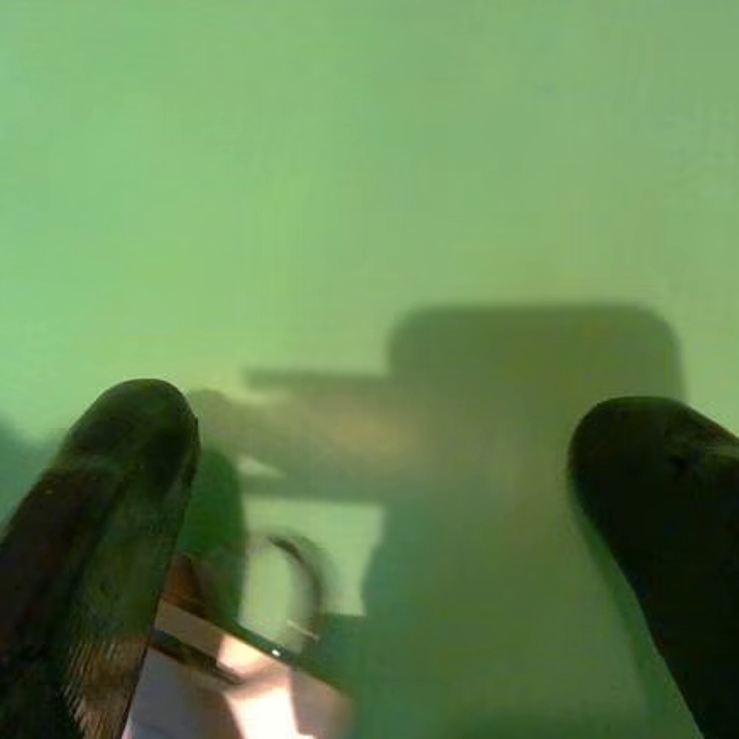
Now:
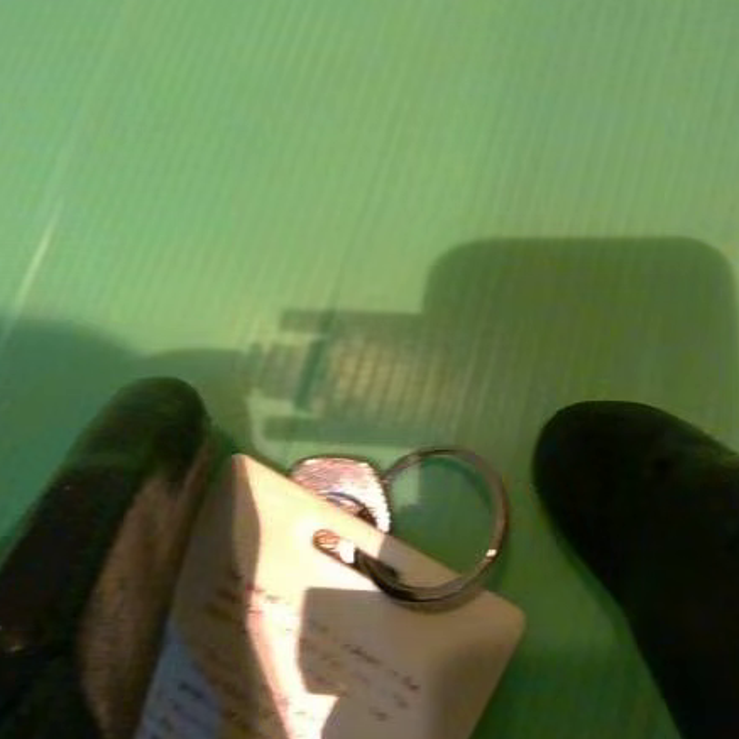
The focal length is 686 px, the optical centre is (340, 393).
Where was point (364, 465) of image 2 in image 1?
moved
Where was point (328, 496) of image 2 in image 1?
moved
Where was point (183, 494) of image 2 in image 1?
on the gripper
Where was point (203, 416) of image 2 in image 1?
on the gripper
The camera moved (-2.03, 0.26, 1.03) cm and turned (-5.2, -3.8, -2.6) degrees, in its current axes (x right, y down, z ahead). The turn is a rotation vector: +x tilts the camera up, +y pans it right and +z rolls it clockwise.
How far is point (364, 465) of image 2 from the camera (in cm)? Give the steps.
Same point in image 1: it moved, so can't triangulate
Depth by eye ≈ 10.6 cm
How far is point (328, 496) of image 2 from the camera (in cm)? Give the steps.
Same point in image 1: it moved, so can't triangulate
Depth by eye ≈ 10.7 cm
